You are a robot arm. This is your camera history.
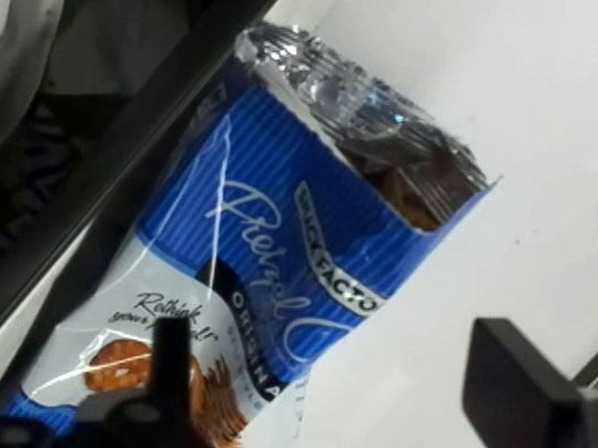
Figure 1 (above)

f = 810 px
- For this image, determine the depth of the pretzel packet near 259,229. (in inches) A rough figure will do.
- 9 inches.
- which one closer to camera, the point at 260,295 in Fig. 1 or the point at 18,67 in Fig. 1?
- The point at 260,295 in Fig. 1.
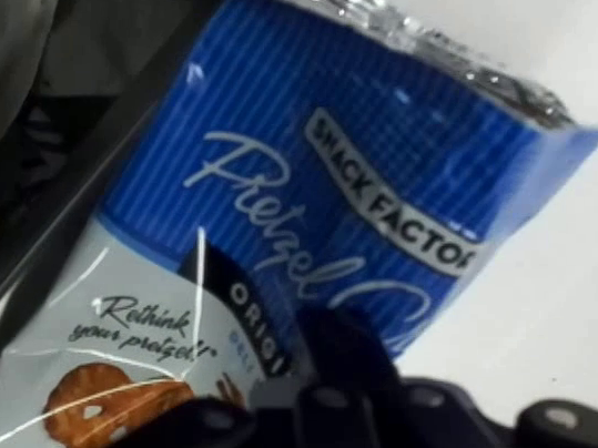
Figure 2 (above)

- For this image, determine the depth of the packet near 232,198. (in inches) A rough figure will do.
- 7 inches.
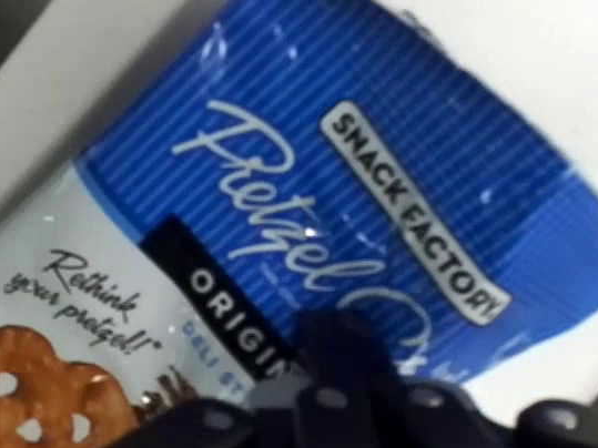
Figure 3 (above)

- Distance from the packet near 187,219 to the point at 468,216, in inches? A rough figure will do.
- 2 inches.
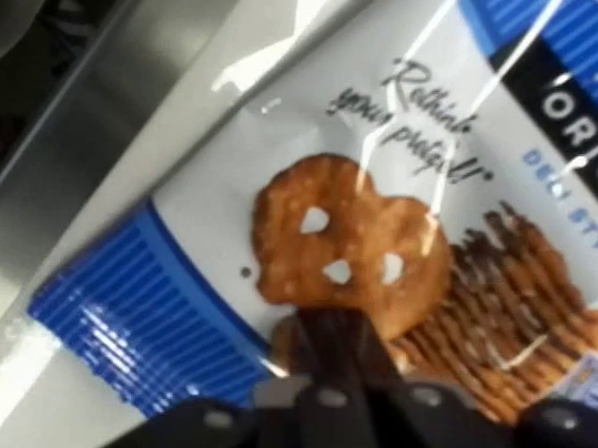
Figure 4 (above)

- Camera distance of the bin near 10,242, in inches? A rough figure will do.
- 7 inches.
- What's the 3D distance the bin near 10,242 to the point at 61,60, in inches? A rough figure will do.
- 8 inches.
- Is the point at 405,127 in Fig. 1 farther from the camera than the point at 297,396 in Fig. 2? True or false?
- True.
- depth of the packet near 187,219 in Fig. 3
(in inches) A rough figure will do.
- 7 inches.
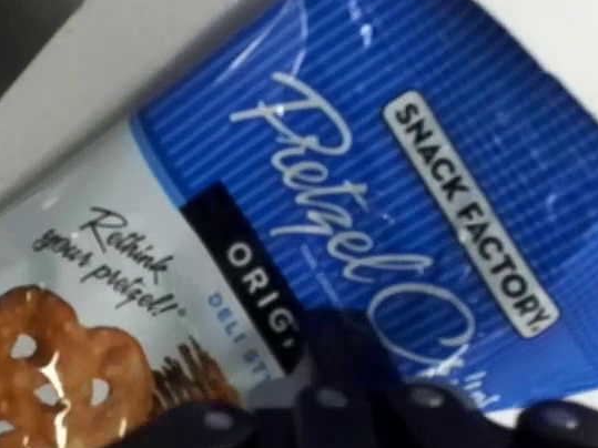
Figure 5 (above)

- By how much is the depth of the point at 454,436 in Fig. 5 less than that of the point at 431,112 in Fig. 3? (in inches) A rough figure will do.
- 2 inches.
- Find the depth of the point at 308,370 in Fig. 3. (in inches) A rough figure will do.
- 6 inches.
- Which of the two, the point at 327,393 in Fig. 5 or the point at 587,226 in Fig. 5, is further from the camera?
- The point at 587,226 in Fig. 5.
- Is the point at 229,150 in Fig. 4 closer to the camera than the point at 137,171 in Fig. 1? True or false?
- True.
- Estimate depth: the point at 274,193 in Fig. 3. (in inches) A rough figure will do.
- 7 inches.
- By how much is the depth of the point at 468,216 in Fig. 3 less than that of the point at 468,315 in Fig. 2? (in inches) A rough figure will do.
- 4 inches.
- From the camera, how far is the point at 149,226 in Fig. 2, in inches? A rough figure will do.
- 7 inches.
